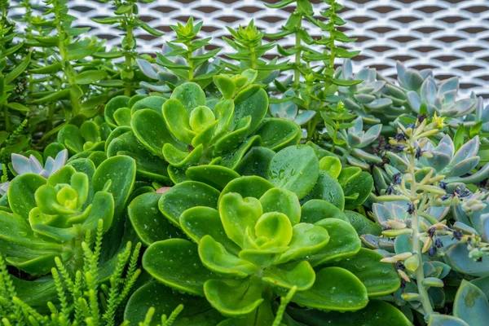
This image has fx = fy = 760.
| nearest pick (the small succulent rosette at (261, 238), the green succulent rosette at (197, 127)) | The small succulent rosette |
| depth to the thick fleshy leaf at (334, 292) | 44.0 cm |
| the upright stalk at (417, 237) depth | 45.5 cm |
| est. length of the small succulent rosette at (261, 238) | 15.5 cm |
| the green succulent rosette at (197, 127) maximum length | 13.0 cm |
